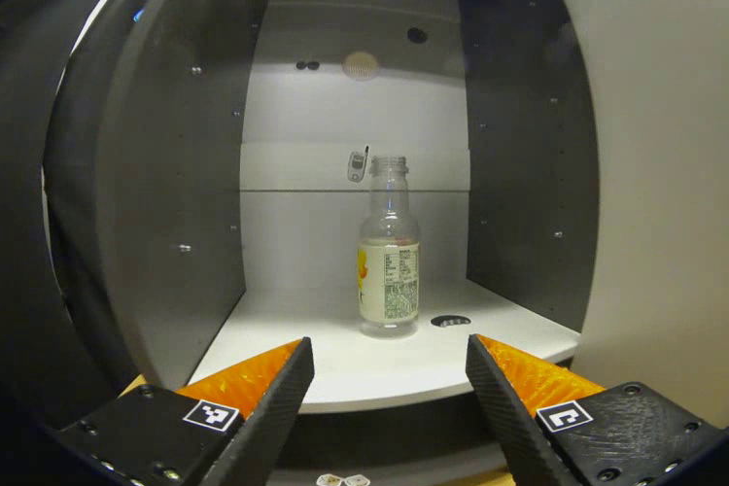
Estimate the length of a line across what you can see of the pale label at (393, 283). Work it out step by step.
True size ~ 5.7 cm
Edge pixels: (358, 283), (418, 283)
Size in the image = 418 - 358 = 60 px
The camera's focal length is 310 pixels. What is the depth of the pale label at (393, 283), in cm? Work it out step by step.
Depth = focal length * true size / size in the image = 310 * 5.7 / 60 = 29.4 cm
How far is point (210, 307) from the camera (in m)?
0.237
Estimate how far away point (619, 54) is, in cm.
17.7
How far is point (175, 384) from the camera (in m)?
0.128
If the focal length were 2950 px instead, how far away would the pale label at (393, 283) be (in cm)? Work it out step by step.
Depth = focal length * true size / size in the image = 2950 * 5.7 / 60 = 280.2 cm
